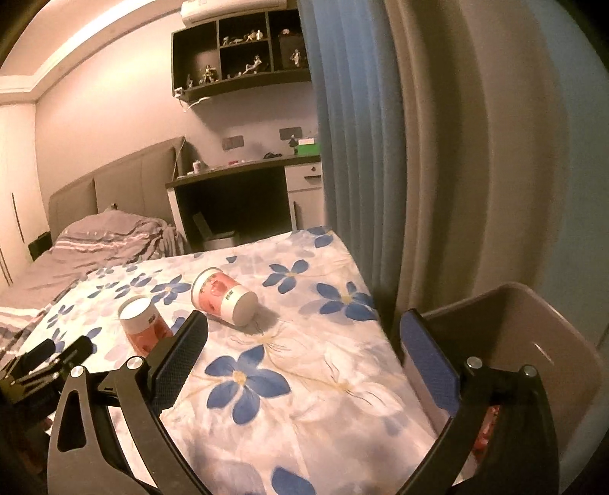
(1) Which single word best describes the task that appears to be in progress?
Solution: Tidying
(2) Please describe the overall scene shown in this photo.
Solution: The photo shows a bedroom with a bed, a desk, a wall-mounted shelf holding small figures, and long blue and brown curtains. In the foreground, two white and red cups rest on a surface covered with blue-flowered fabric. A brownish open container stands to the right.
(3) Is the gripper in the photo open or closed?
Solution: It is open.
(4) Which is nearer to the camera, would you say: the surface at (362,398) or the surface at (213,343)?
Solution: The surface at (362,398)
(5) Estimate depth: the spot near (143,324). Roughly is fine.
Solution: ~9 inches
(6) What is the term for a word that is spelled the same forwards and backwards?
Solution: Such a word is called a palindrome.
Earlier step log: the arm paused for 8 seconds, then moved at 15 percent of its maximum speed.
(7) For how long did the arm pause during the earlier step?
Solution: The arm paused for 8 seconds.
